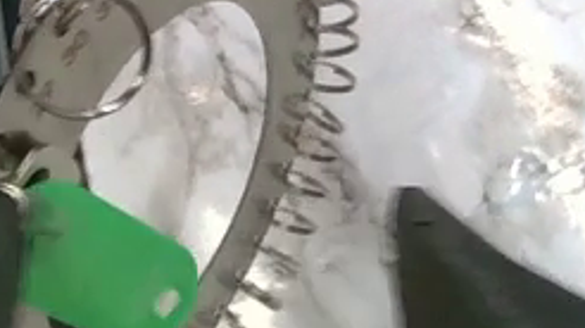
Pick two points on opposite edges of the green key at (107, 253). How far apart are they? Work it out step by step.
Actual size ≈ 2.2 cm
Endpoints: (69, 323), (129, 215)
Size in pixels = sqrt((129 - 69)^2 + (323 - 215)^2) = 124 px
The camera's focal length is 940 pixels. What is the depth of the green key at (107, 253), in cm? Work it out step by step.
Distance = focal length * actual size / size in pixels = 940 * 2.2 / 124 = 16.7 cm
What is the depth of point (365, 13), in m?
0.371
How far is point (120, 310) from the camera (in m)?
0.166
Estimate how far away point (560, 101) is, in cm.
33.4
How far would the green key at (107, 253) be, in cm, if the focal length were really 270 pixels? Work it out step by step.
Distance = focal length * actual size / size in pixels = 270 * 2.2 / 124 = 4.8 cm
